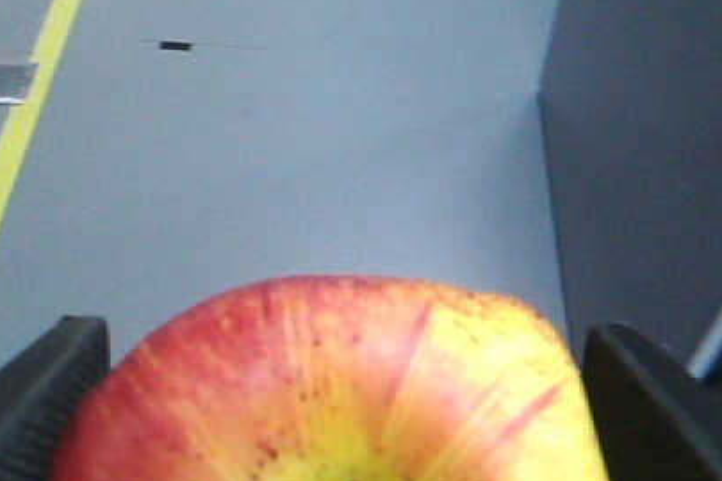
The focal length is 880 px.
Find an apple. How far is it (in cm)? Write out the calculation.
Position in the image: (323, 446)
Endpoints: (57, 448), (598, 448)
Span in pixels = 598 − 57 = 541 px
Actual span ≈ 6.4 cm
Distance from the camera = focal length × actual span ÷ span in pixels = 880 × 6.4 ÷ 541 = 10.4 cm
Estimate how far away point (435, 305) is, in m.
0.111
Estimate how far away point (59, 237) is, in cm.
149.7
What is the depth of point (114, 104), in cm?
169.4
